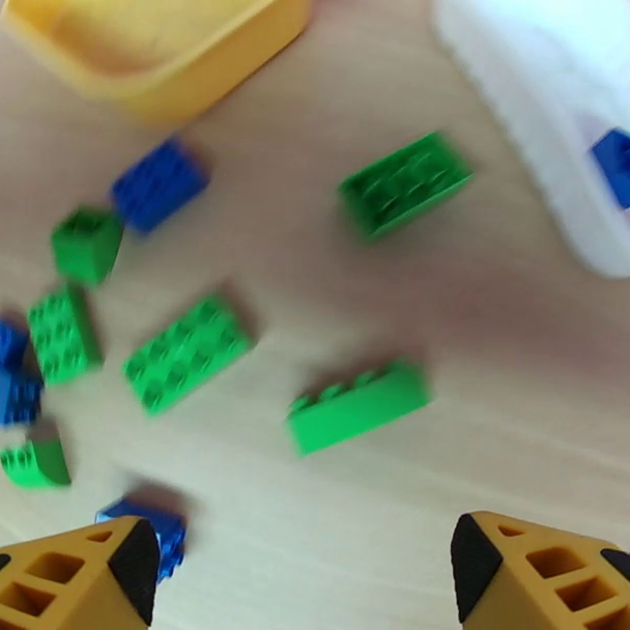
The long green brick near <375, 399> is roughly 2.3cm across.
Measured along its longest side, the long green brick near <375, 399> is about 6.1cm.
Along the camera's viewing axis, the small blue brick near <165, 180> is 21.4cm out.
